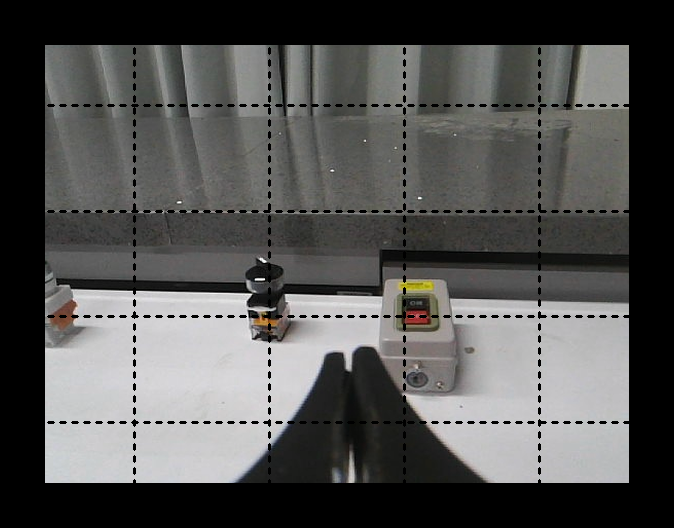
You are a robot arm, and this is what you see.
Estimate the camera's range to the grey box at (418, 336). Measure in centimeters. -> I'd say 38.0 cm.
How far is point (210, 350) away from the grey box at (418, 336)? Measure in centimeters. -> Close to 19.8 cm.
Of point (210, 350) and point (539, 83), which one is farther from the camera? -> Point (539, 83) is the more distant one.
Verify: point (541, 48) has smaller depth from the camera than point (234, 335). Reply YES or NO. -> NO
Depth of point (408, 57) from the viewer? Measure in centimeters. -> The depth is 103.0 cm.
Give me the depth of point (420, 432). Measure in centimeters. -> 7.9 cm, roughly.
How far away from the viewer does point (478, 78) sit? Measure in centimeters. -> Somewhere near 104.1 cm.
